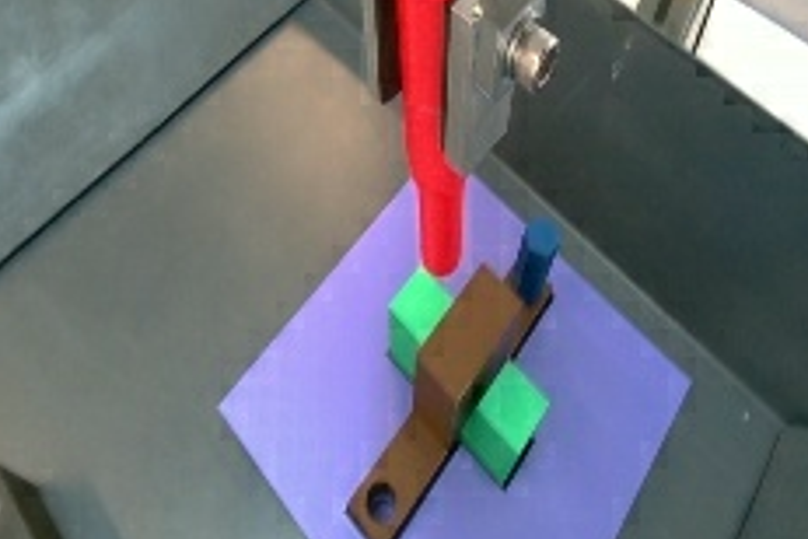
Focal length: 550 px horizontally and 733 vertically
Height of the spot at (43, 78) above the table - 0.057 m
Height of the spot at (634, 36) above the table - 0.146 m
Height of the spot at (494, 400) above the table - 0.109 m
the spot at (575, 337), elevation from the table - 0.053 m
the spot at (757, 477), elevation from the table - 0.000 m
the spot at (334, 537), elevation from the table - 0.054 m
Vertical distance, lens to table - 0.413 m
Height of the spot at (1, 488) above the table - 0.049 m
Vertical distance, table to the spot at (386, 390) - 0.054 m
